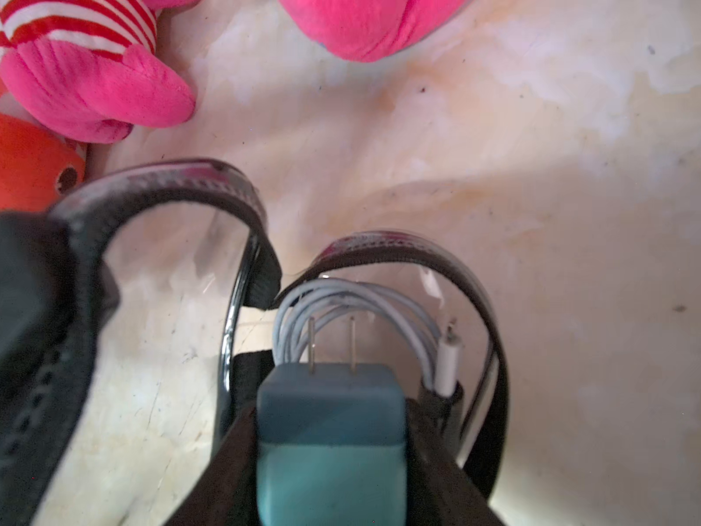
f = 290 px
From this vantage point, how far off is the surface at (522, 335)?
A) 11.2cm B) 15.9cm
A)
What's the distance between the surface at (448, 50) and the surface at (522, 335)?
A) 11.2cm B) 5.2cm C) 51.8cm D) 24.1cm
A)
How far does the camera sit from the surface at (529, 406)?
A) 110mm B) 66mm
A)
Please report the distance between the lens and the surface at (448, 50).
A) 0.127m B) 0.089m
A)
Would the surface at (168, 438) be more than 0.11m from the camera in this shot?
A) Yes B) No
A)
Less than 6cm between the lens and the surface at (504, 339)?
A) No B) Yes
A)
